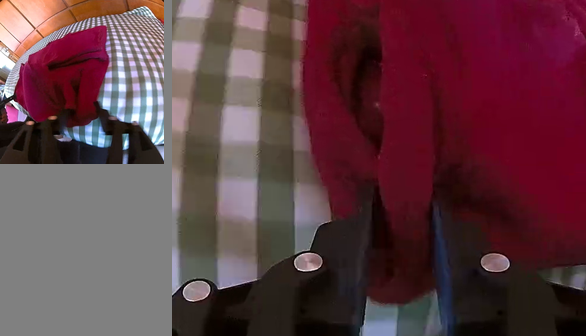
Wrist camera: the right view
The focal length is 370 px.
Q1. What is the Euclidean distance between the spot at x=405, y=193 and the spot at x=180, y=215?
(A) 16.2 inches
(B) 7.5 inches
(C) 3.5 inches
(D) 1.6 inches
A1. C

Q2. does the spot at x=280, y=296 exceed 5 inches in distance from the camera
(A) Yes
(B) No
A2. B

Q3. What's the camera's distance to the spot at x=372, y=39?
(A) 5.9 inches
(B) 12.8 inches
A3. A

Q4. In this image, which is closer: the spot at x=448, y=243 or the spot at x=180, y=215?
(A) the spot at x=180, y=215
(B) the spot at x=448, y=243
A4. B

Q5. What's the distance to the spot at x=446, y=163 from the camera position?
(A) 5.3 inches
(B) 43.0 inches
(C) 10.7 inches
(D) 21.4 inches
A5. A

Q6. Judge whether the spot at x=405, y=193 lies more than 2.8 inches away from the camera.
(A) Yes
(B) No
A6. A

